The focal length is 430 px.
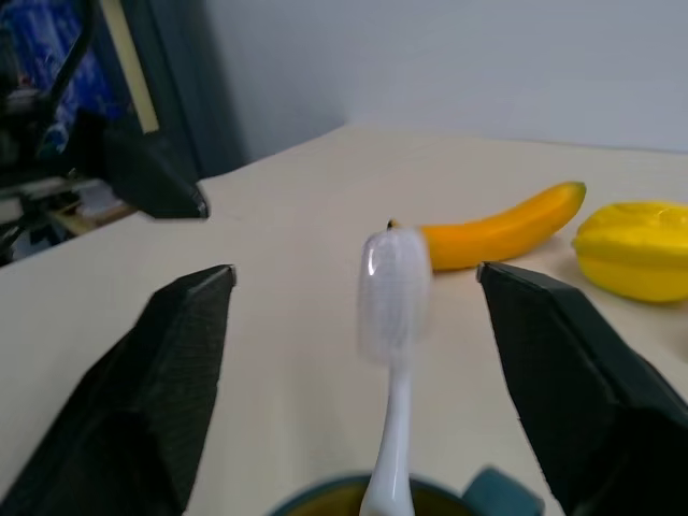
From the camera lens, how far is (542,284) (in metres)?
0.08

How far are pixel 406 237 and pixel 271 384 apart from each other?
0.13 m

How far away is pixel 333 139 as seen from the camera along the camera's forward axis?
81.2 centimetres

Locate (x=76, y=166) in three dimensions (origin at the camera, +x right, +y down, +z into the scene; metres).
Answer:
(-0.099, -0.034, 0.160)

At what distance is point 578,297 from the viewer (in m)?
0.07

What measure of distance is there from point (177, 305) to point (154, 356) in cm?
1.2

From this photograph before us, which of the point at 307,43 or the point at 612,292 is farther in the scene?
the point at 307,43

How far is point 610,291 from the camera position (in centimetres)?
29.9

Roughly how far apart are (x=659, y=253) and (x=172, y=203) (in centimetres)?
28.2

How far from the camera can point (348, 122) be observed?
0.86 m

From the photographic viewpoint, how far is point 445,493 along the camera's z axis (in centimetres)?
14.1

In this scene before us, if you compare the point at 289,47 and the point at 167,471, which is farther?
the point at 289,47

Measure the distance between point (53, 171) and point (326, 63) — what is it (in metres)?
0.76

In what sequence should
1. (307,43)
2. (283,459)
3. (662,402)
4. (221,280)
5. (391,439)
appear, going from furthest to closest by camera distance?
(307,43) > (283,459) > (391,439) > (221,280) > (662,402)

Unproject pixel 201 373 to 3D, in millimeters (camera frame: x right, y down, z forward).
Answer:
(-24, 21, 75)

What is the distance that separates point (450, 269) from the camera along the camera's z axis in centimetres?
35.1

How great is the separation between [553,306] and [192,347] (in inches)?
2.39

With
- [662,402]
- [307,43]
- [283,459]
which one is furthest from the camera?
[307,43]

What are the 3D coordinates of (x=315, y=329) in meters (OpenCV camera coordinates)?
(-0.016, 0.054, 0.316)

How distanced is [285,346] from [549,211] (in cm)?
22.8

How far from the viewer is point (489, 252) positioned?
12.98 inches

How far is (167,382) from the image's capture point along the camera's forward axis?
6.2cm

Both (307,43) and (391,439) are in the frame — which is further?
(307,43)
